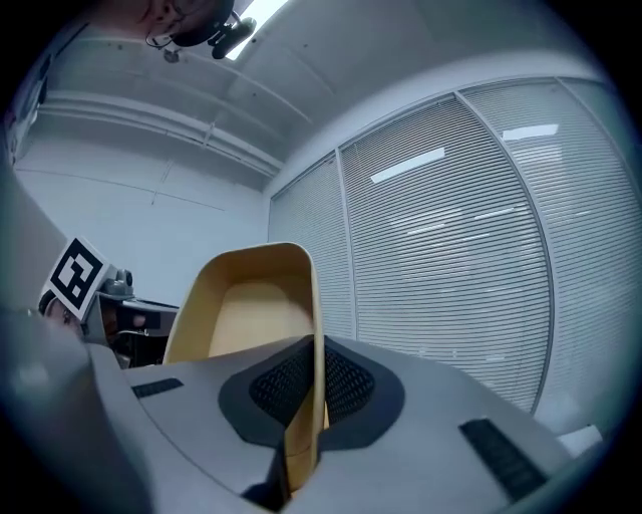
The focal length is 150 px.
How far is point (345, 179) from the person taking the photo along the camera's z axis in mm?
1066

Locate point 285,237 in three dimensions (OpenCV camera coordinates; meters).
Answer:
(-0.356, -0.201, 1.456)

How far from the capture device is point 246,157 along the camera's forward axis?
4.742ft

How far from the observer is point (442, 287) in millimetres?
592

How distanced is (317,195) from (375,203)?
1.828 feet

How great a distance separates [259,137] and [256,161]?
693 millimetres

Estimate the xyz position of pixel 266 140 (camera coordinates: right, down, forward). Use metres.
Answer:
(-0.831, -1.773, 1.870)

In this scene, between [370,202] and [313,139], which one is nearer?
[370,202]

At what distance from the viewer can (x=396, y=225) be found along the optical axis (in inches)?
30.76

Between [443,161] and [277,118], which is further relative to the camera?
[277,118]

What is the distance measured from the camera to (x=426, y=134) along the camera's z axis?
0.680 m

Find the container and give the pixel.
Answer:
(251, 306)

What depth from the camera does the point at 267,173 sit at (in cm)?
172.6

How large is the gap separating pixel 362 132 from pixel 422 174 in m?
0.648

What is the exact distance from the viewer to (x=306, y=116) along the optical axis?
130.2cm

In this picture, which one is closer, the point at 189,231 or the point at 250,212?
the point at 189,231

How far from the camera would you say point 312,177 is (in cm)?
133.6

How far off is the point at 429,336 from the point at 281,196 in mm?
1806
